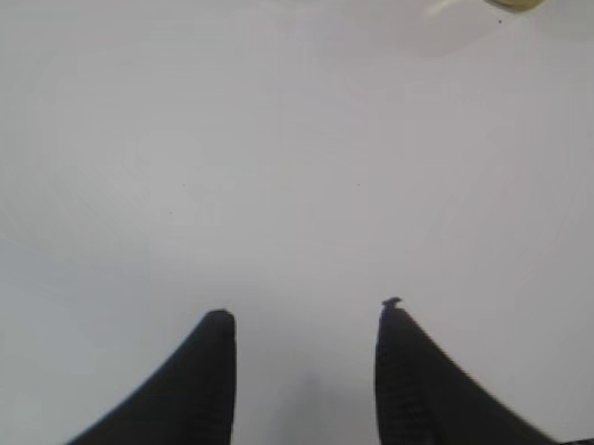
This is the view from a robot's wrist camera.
Query: What depth does the camera see the surface at <84, 307> at (millimeters)? Leave out the unit.
Result: 309
Query: Compute the depth of the surface at <551, 299> in camera coordinates. Measure in millimeters. Leave out the unit.
Result: 337
Query: How far from the camera would you say the surface at <183, 191> is (millimeters)? Leave out the unit.
Result: 319
Query: Please give distance of the surface at <114, 98> from the surface at <35, 140>. Measure in millimeters. Leave out the unit.
Result: 49
Query: Estimate the real-world distance between the surface at <83, 287> and the surface at <592, 430>. Measure in millimeters. Leave out the unit.
Result: 303
Query: What's the camera depth reading for the surface at <35, 140> (millimeters)? Leave out the unit.
Result: 313
Query: Checking: how far is the surface at <83, 287> from my camera right now (millimeters)? Leave out the unit.
Result: 310
Query: Please tell me the depth of the surface at <114, 98> as seen from the camera. Measure in millimeters. Leave out the unit.
Result: 319
